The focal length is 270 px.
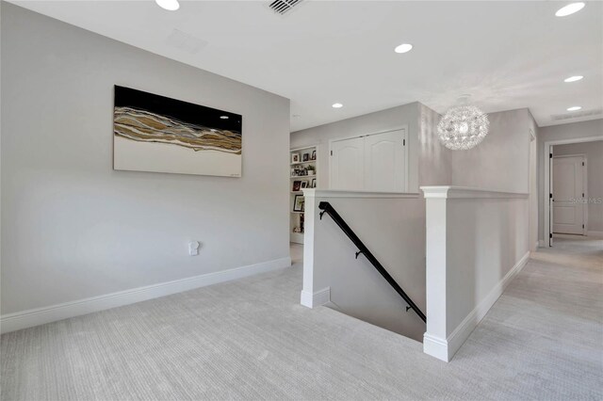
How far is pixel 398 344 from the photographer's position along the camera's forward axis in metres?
1.79

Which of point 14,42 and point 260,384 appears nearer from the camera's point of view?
point 260,384

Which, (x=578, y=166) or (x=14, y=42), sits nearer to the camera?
(x=14, y=42)

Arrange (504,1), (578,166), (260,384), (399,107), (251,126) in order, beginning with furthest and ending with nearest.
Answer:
(578,166) > (399,107) > (251,126) > (504,1) > (260,384)

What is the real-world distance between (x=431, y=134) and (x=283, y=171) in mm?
2468

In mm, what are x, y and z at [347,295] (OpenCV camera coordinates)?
(455, 944, 2738)

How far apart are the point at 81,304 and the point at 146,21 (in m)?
2.37

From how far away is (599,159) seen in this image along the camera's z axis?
6672 millimetres

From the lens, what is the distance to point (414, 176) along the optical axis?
4129 millimetres

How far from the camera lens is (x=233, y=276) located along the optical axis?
3.24m

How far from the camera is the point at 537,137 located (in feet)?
17.8

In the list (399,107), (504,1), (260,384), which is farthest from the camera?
(399,107)

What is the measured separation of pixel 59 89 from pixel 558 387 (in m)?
3.82

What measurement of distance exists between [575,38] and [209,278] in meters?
4.17

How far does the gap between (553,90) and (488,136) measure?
1151 millimetres

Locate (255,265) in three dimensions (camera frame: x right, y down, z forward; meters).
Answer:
(-0.58, 0.83, 3.46)

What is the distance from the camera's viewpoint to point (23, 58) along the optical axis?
2041 millimetres

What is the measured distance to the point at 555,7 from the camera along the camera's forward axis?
2029 mm

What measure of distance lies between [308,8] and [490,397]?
2633 mm

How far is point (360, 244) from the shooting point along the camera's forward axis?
8.91 feet

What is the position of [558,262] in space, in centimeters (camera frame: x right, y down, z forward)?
(387, 93, 414)

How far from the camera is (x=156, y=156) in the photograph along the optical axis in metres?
2.65
